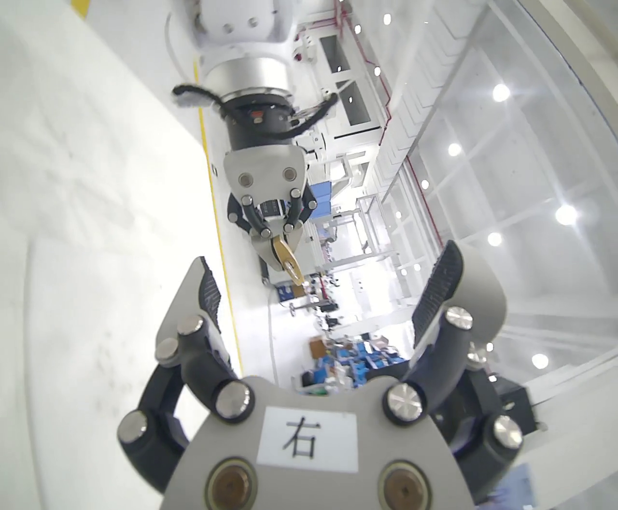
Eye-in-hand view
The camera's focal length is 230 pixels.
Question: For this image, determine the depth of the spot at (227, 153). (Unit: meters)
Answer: 0.19m

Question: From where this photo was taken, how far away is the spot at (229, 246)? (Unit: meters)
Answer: 2.45m

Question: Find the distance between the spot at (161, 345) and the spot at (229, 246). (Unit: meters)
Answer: 2.52m

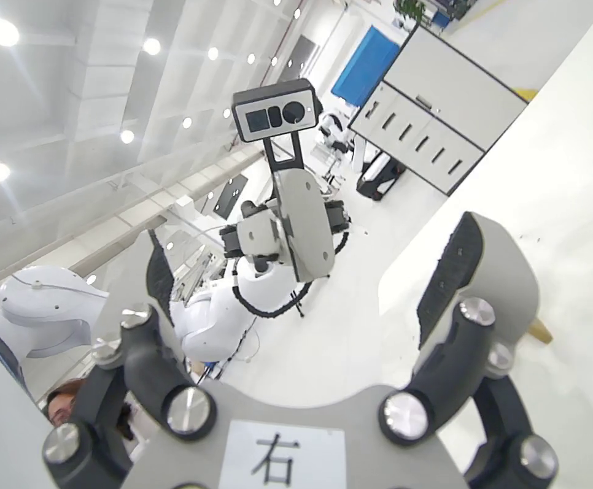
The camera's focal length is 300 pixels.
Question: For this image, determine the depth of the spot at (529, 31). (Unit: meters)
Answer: 2.20m

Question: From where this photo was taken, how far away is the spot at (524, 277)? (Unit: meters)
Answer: 0.08m

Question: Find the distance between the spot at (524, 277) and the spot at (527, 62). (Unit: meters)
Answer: 2.85m

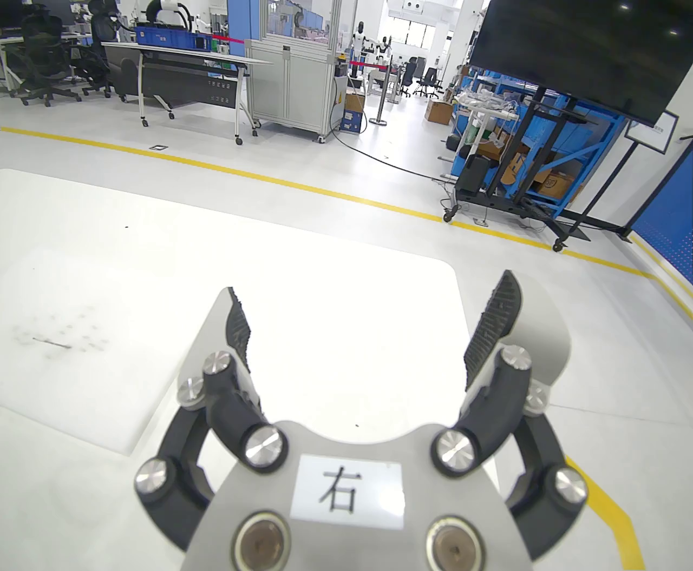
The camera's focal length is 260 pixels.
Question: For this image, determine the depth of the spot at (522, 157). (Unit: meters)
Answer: 2.23m

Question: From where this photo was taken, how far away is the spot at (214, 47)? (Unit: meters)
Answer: 2.55m

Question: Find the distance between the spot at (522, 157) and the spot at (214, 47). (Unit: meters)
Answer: 3.24m

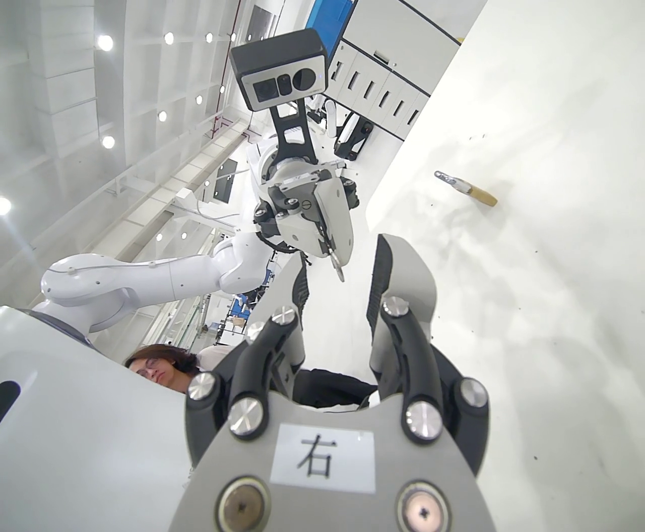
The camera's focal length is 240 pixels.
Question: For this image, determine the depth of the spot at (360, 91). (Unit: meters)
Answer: 1.71m

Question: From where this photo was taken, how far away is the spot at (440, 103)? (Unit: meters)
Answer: 0.41m

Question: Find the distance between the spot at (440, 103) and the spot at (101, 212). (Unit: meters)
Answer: 4.88m

